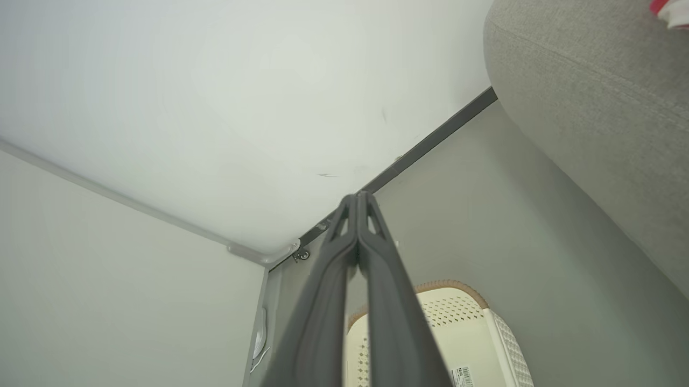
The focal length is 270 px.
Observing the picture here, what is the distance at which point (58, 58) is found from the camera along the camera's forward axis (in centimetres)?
54.7

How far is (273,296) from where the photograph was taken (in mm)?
1019

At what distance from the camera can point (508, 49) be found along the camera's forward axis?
31.3cm

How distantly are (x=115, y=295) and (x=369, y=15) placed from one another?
928mm

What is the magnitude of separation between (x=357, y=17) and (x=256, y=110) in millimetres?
319

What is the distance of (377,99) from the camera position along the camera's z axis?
66.9cm

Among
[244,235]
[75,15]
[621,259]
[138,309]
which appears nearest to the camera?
[621,259]

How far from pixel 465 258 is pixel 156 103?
798mm

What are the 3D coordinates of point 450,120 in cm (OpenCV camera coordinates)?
(28.8, -19.4, 72.2)

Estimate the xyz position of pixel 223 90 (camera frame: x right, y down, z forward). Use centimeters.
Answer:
(-28.8, -24.1, 62.9)

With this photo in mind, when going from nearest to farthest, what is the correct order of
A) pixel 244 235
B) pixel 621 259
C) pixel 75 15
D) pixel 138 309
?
pixel 621 259 < pixel 75 15 < pixel 138 309 < pixel 244 235

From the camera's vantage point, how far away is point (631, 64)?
0.563 ft

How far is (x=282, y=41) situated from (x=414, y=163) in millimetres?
484

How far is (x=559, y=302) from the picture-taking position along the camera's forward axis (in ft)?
1.311

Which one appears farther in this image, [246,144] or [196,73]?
[246,144]

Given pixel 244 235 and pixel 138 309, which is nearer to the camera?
pixel 138 309

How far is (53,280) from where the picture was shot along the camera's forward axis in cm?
60.7

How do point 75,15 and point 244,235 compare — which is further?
point 244,235

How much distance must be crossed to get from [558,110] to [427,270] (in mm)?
430

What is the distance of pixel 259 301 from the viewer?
37.46 inches

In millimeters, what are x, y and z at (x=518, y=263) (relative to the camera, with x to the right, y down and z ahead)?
(311, 130, 470)

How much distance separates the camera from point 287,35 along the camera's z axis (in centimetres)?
55.9

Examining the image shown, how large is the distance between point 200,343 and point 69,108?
710 millimetres
